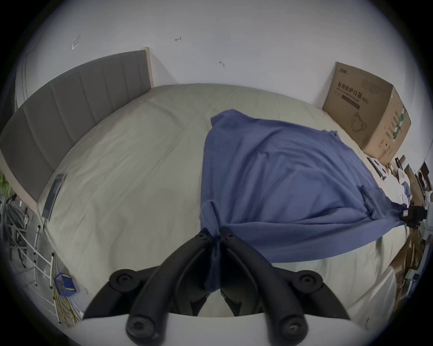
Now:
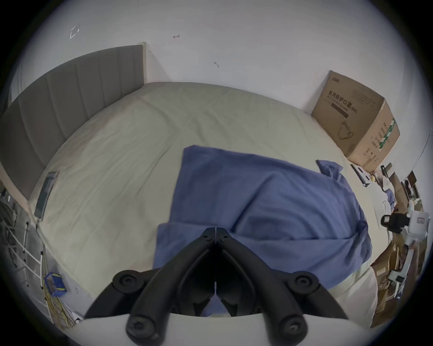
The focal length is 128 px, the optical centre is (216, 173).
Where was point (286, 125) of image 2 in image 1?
[298, 119]
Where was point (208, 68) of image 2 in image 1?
[213, 68]
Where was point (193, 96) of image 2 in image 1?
[200, 95]
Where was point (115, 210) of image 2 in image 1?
[119, 209]
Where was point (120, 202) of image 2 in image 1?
[124, 201]
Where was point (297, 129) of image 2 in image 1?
[309, 122]
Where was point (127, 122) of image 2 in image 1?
[134, 123]
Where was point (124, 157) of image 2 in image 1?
[130, 156]
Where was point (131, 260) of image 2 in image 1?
[132, 262]
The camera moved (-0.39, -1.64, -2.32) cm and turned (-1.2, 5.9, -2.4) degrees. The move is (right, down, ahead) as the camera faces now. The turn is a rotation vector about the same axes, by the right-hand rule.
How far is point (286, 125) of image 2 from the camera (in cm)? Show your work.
Match in image 1: (298, 119)
Lens distortion: too large to triangulate
Estimated depth ≈ 53.3 cm
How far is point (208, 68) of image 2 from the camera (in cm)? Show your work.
Match in image 1: (213, 68)
Lens distortion: too large to triangulate
Estimated depth ≈ 75.2 cm
